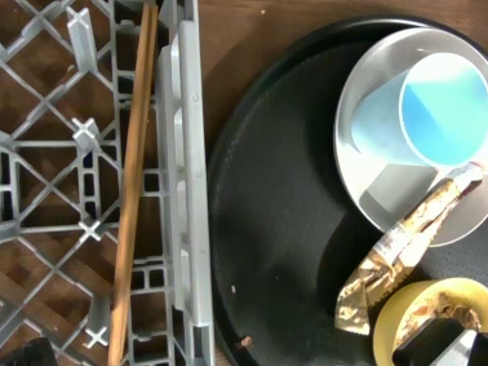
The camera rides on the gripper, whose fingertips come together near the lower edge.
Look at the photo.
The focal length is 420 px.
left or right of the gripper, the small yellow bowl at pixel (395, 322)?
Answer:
Right.
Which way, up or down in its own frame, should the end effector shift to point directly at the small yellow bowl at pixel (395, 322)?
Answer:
Down.
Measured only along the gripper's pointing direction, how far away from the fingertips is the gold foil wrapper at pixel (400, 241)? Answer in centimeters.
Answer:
22.4 cm.
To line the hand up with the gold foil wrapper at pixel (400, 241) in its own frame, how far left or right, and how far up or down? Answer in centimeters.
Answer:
11.0 cm to the right, 10.0 cm down.
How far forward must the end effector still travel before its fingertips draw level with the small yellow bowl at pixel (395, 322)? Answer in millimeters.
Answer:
192 mm.
